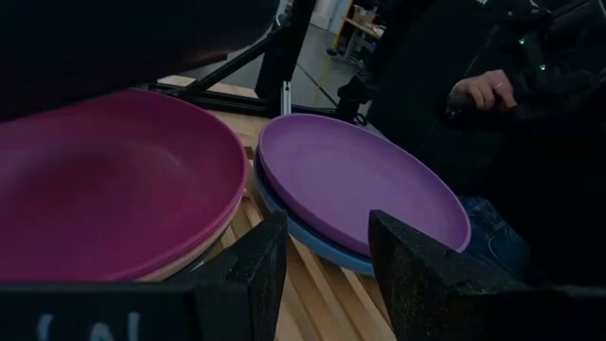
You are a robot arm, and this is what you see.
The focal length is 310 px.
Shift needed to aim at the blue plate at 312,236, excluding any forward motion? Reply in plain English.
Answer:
Jog 0.5 cm to the left and 4.7 cm down.
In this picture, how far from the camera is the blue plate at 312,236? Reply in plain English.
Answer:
That's 19.3 cm.
